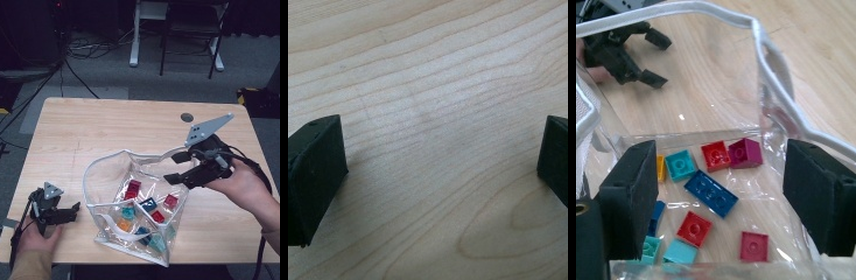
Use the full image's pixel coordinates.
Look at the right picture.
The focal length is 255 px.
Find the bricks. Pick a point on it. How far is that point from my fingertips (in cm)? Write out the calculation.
Where the fingertips would meet: pixel (720, 154), depth ≈ 11.2 cm
Bricks: pixel (710, 193), depth ≈ 32.1 cm
Forward = object depth − fingertip depth = 32.1 − 11.2 = 20.9 cm
Right of the fingertips ≈ 0.4 cm
Down from the fingertips ≈ 6.1 cm
Straight-line distance = √(forward² + right² + down²) = √(20.9² + 0.4² + 6.1²) = 21.8 cm
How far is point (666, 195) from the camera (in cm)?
33.0
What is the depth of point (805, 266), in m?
0.289
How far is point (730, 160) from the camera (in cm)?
33.1
